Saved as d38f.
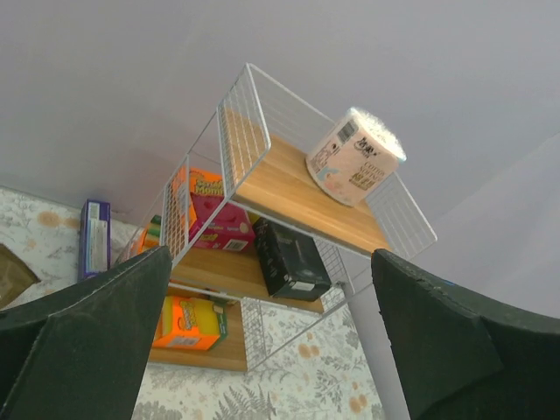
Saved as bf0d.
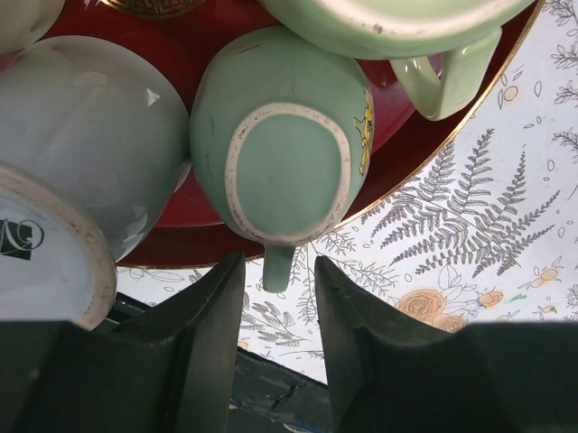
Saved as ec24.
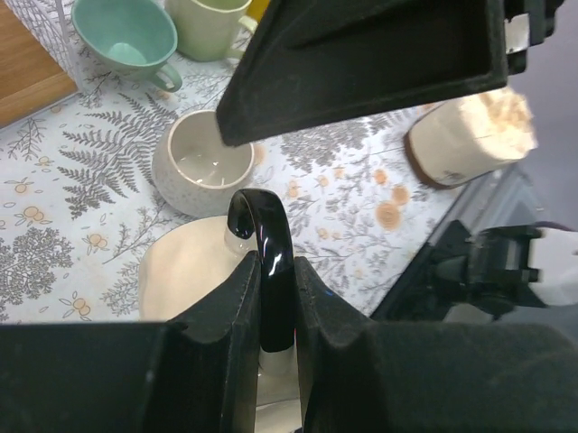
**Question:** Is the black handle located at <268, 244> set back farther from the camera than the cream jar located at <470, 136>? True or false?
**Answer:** false

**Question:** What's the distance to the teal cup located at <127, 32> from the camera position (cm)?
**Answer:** 38.0 cm

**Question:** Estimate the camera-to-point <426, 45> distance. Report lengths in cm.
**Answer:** 8.9 cm

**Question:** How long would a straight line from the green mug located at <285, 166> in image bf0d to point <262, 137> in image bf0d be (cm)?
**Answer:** 1.1 cm

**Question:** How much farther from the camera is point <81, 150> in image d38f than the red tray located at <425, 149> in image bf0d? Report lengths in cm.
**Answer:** 47.3 cm

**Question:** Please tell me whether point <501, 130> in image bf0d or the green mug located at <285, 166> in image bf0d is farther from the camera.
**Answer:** point <501, 130> in image bf0d

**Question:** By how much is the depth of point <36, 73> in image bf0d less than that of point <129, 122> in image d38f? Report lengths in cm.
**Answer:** 50.5 cm

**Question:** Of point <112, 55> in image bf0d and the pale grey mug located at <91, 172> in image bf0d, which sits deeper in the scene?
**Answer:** point <112, 55> in image bf0d

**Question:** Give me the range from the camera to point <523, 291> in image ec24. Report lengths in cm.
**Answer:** 34.0 cm

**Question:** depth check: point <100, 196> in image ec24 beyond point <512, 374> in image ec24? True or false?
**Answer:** true

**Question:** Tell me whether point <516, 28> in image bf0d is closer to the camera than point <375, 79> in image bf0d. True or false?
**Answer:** true

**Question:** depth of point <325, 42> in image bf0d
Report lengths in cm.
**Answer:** 8.3 cm

